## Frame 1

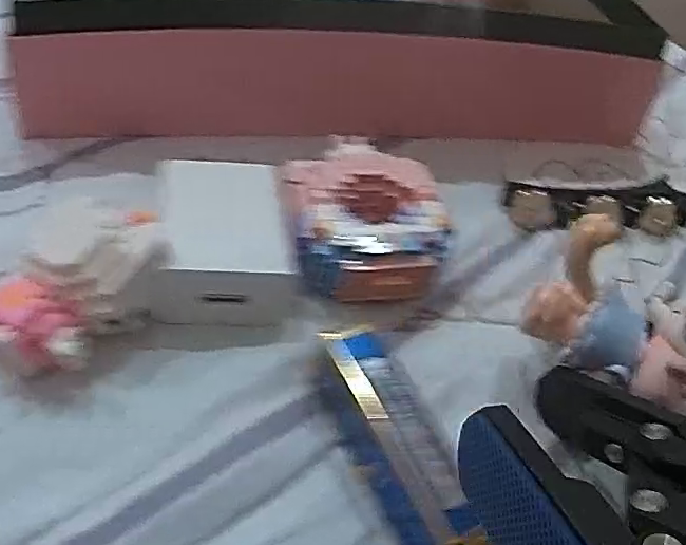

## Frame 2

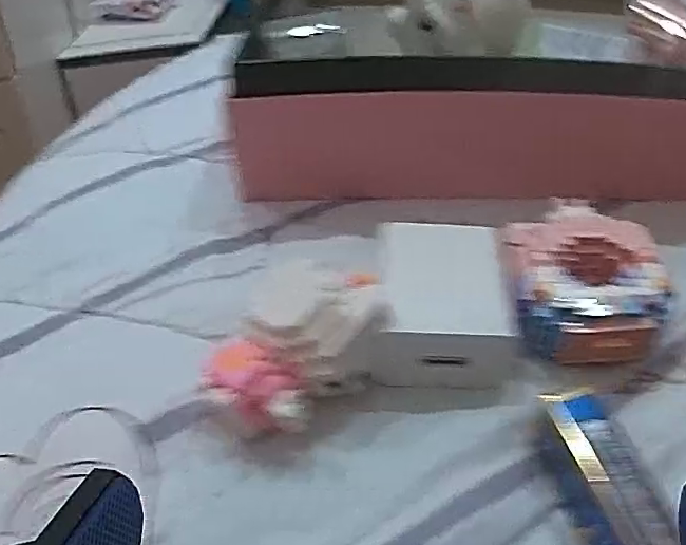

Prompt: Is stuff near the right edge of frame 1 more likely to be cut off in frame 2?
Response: yes

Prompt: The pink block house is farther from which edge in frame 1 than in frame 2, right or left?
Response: right

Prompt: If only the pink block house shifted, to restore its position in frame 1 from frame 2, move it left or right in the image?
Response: left

